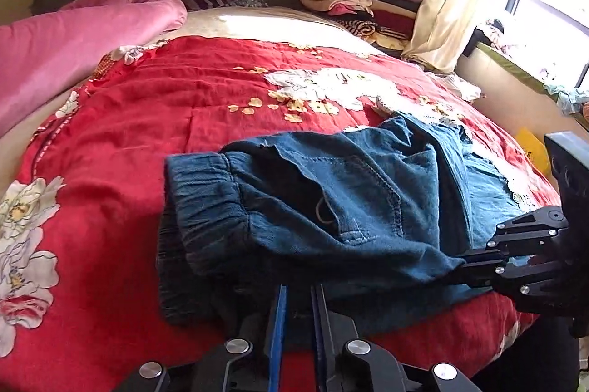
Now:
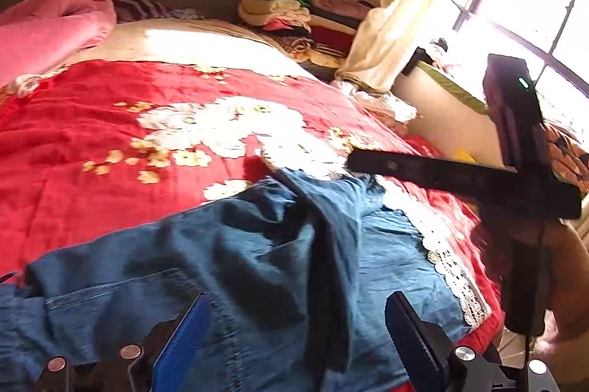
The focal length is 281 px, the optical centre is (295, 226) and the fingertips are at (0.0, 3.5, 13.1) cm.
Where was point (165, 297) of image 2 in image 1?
[349, 174]
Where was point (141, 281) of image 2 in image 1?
[329, 160]
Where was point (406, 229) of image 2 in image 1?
[495, 173]
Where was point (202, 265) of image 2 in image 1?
[371, 157]
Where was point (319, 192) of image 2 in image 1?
[431, 129]
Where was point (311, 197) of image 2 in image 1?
[427, 131]
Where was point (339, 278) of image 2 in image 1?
[459, 189]
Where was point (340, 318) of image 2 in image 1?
[462, 218]
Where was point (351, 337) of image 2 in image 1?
[471, 235]
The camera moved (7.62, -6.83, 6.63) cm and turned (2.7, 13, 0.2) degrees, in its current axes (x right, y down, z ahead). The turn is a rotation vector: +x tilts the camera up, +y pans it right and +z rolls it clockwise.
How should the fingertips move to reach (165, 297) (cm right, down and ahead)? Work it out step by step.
In image 1: (349, 174)
Lens distortion: too large to triangulate
Depth by eye: about 16.1 cm
Right of the camera: about -8.3 cm
Down from the camera: about 4.6 cm
From the fingertips = (right, down, depth) - fingertips = (-8.3, 4.6, 16.1) - (0.0, 3.5, 13.1) = (-8.3, 1.1, 3.0) cm
If I closed now, would that point be between the fingertips? no
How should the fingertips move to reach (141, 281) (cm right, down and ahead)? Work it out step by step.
In image 1: (329, 160)
Lens distortion: too large to triangulate
Depth by eye: about 15.9 cm
Right of the camera: about -10.0 cm
Down from the camera: about 3.5 cm
From the fingertips = (right, down, depth) - fingertips = (-10.0, 3.5, 15.9) - (0.0, 3.5, 13.1) = (-10.0, 0.0, 2.8) cm
If I closed now, would that point be between the fingertips? no
